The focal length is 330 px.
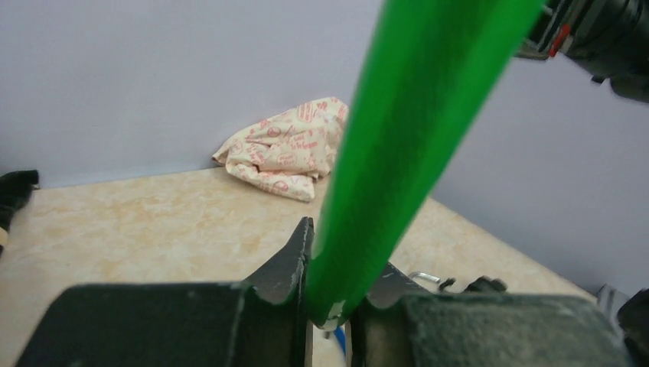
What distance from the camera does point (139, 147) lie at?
2.045ft

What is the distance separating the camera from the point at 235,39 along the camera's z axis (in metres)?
0.644

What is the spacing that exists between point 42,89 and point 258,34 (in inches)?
14.73

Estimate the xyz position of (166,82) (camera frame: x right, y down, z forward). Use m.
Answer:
(-0.297, -0.183, 0.596)

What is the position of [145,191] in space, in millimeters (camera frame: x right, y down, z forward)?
(-328, 14, 585)

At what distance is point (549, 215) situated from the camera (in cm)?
78.0

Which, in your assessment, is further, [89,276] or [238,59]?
[238,59]

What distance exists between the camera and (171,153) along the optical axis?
0.671m

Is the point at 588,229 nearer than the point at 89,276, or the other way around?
the point at 89,276

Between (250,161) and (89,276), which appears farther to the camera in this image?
(250,161)

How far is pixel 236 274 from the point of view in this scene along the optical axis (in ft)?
1.556

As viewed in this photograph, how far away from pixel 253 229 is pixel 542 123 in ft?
2.260

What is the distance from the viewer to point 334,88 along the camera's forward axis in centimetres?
90.3

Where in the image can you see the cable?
(397, 144)

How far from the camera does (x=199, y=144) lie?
705 mm

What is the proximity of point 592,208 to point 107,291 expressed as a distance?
0.915 m

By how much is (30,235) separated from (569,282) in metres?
0.962

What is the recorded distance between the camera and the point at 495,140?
2.748ft
